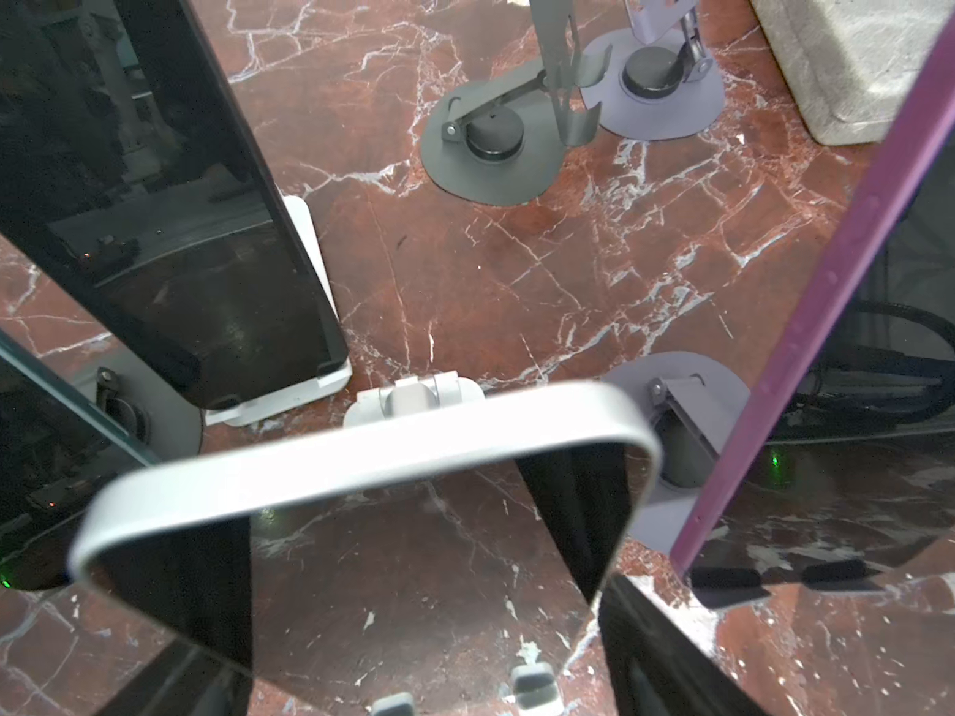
**In a re-render with exponential distance fog, which would show stronger contrast, the grey block at (853, 49) or the purple-edged phone at (877, 437)? Format: JSON**
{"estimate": "the purple-edged phone"}

**If this image is rotated 90 degrees counterclockwise, would the grey block at (853, 49) end up below or above the gripper? Format: JSON**
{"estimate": "above"}

**With y measured upward from the image's bottom edge, which of the purple-edged phone at (877, 437) or the grey block at (853, 49) comes first when sorting by y ascending? Format: JSON**
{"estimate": "the purple-edged phone"}

**If something moved straight from the lens to each object at the same pace, which trip, to the purple-edged phone at (877, 437) or the grey block at (853, 49), would be quicker? Format: JSON**
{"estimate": "the purple-edged phone"}

**If a curtain were drawn across the photo starting from the left edge, would the white stand at (321, 386) be hidden before the centre is? Format: JSON**
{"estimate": "yes"}

